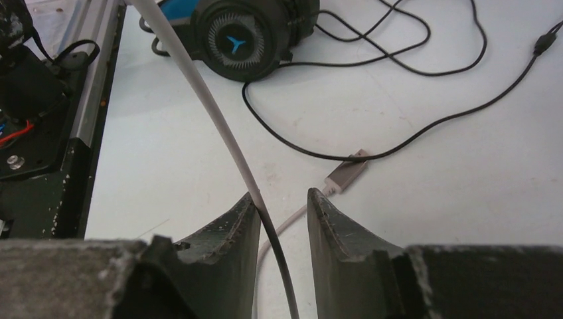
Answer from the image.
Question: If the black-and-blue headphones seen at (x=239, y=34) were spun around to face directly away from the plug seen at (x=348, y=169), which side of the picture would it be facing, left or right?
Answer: left

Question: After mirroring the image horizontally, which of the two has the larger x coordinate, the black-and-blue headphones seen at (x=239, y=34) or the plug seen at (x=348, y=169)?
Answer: the black-and-blue headphones

